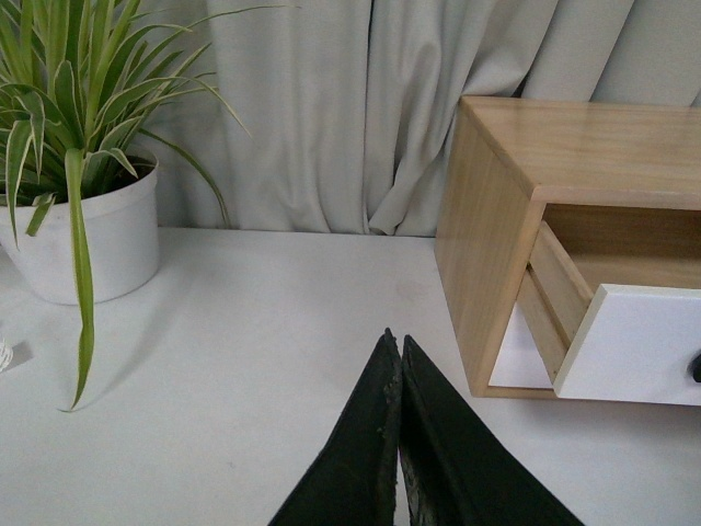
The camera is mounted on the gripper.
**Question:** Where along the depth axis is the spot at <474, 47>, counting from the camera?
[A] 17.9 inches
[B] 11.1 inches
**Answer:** [A]

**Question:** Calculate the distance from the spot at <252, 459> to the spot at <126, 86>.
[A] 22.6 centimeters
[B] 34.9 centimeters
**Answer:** [B]

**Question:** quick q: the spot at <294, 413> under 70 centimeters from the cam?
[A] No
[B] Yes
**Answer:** [B]

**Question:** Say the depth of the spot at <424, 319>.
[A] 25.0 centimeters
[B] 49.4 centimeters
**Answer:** [B]

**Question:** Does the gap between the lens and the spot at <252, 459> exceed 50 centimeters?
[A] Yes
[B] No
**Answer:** [B]

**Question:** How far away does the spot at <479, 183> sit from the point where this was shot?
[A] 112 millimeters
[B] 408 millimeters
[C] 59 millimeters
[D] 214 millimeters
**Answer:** [B]

